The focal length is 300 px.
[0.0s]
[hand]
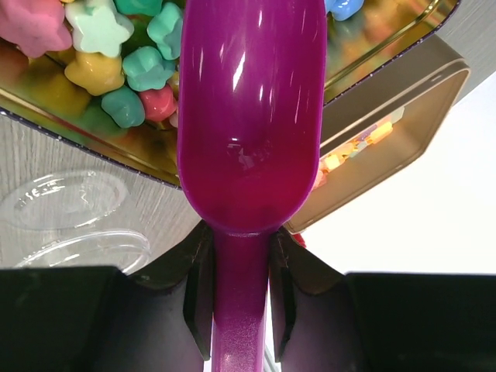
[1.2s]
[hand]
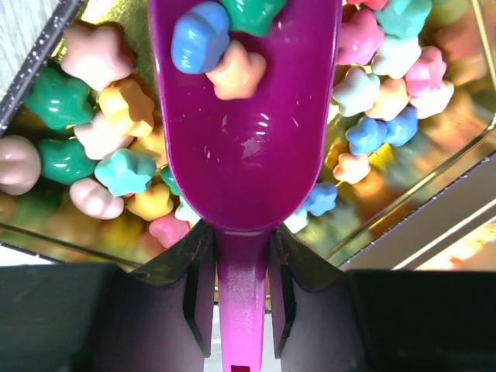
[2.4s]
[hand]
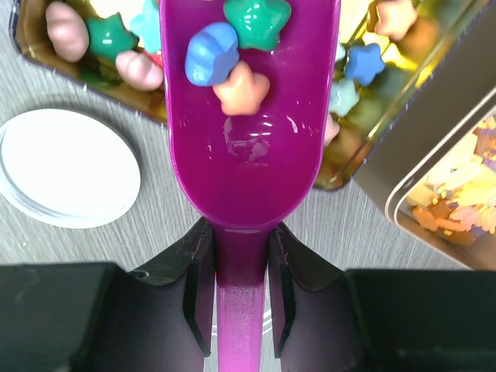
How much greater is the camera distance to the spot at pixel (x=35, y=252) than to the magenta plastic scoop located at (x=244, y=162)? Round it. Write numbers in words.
eleven centimetres
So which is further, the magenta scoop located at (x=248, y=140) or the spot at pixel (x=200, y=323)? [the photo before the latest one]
the magenta scoop located at (x=248, y=140)
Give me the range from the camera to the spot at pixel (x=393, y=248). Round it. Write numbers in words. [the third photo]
thirty-one centimetres
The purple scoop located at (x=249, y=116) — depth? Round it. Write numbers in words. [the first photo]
ten centimetres
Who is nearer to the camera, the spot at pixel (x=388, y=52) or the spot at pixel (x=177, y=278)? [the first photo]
the spot at pixel (x=177, y=278)
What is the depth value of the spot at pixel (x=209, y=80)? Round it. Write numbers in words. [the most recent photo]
ten centimetres
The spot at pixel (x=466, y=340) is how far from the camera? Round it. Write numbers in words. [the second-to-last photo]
three centimetres
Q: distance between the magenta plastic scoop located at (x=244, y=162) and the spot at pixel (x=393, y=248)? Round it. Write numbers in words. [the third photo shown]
twenty-five centimetres
